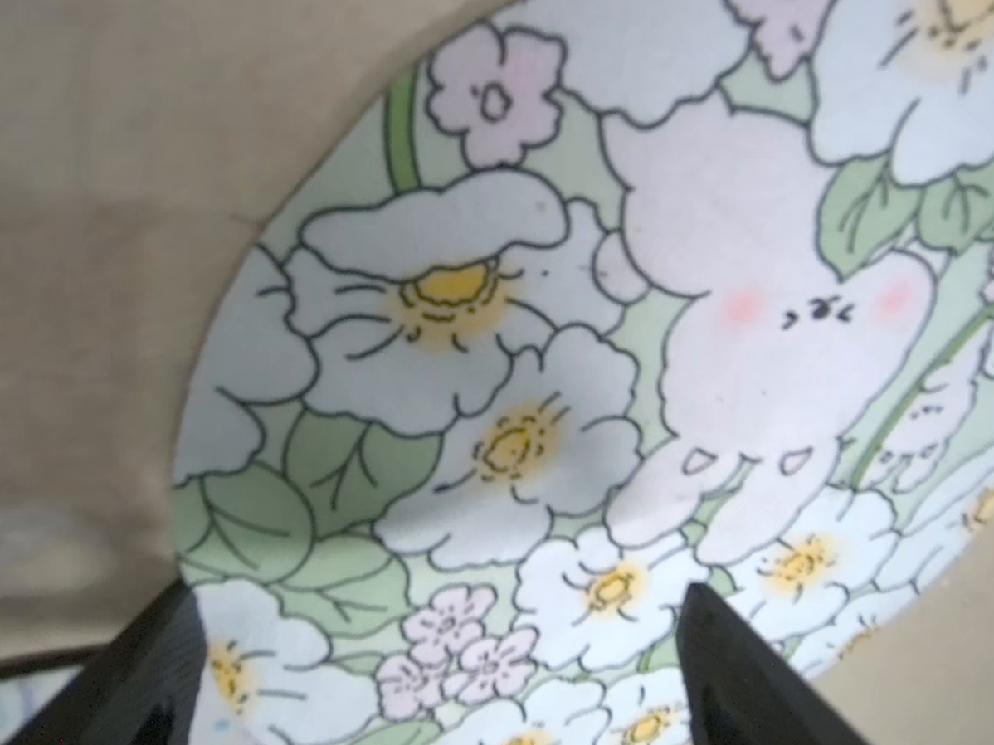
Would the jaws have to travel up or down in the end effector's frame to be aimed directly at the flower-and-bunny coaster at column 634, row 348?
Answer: up
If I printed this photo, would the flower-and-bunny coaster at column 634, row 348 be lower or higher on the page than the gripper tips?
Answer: higher
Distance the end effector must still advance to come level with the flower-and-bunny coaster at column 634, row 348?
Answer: 1.2 centimeters
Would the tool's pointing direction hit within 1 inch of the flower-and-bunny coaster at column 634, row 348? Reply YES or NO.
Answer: NO
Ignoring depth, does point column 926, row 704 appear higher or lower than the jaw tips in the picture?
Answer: lower
